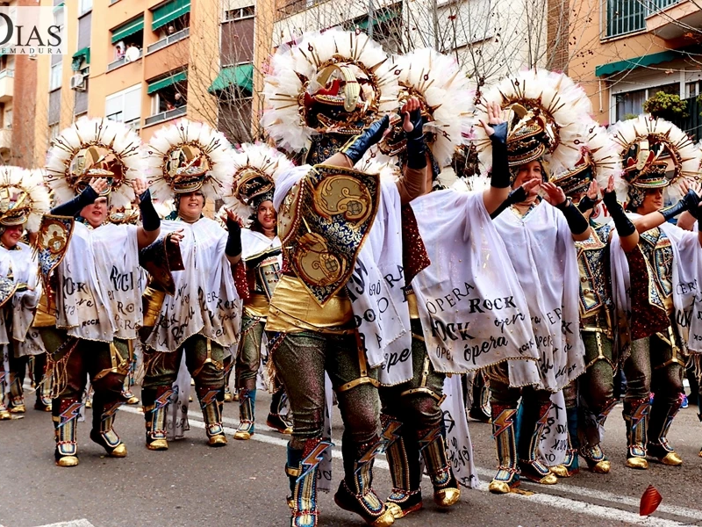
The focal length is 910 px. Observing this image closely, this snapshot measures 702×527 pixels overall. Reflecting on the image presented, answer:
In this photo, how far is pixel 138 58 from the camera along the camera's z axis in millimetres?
31606

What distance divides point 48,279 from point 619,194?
439cm

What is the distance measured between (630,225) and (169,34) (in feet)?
83.6

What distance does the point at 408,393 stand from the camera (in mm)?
4962

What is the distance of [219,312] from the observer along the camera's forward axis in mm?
7905

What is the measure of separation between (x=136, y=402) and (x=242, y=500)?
574 centimetres

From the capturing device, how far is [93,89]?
3448cm

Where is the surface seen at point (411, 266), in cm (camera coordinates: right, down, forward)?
(32, 2, 487)

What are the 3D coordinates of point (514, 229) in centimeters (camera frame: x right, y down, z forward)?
(102, -21, 569)

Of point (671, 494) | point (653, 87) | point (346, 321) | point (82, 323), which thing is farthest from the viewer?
point (653, 87)

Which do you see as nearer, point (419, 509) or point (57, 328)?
point (419, 509)

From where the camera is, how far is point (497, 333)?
5.09 m

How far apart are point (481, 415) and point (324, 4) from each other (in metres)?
9.45

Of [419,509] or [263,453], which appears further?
[263,453]

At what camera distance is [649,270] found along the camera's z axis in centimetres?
659

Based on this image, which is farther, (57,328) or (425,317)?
(57,328)

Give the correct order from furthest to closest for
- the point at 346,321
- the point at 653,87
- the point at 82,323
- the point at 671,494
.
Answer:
the point at 653,87, the point at 82,323, the point at 671,494, the point at 346,321

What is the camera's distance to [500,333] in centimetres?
509

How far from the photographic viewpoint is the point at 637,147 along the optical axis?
696 cm

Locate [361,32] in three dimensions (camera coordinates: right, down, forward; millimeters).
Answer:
(54, -1223, 4856)

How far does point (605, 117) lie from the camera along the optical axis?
694 inches

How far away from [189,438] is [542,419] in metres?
3.50

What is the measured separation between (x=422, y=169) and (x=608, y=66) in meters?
13.4
